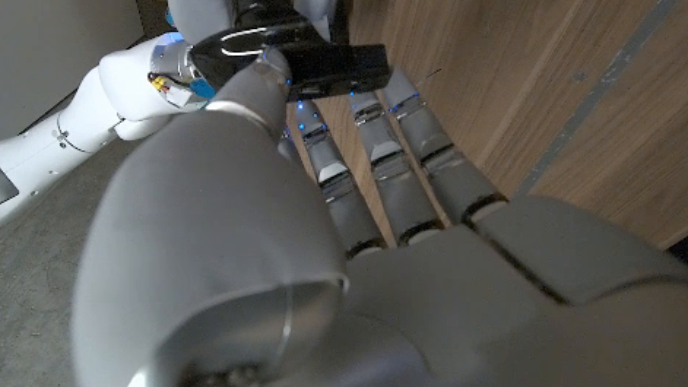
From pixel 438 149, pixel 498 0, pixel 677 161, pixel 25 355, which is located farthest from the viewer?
pixel 25 355

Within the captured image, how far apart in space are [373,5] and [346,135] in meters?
0.189

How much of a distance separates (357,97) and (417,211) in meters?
0.071

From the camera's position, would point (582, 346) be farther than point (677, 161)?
No

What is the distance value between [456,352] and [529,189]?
558 mm

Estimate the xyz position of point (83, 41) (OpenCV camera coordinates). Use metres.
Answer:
(-0.958, -0.514, 1.109)

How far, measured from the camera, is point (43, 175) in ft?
1.305

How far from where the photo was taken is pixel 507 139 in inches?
19.12

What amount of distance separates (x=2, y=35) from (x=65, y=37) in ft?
0.646

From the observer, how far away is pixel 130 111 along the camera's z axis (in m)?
0.337

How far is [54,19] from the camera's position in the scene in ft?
3.228

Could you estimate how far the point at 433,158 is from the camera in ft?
0.390

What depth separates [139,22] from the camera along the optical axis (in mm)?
1328

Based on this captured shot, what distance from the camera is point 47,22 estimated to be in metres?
0.962

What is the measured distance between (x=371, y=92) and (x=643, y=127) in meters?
0.464

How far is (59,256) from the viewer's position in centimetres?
82.7

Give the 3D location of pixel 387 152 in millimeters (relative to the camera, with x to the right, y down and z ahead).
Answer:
(17, -16, 134)

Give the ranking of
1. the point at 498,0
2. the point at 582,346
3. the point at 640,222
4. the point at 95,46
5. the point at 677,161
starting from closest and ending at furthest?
the point at 582,346
the point at 498,0
the point at 677,161
the point at 640,222
the point at 95,46

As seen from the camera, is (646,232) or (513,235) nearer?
(513,235)

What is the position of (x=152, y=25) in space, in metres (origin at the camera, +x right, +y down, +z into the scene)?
(-0.853, -0.687, 1.358)

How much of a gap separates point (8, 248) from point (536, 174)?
4.056ft

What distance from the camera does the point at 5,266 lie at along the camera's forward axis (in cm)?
79.2

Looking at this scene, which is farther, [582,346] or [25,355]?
[25,355]
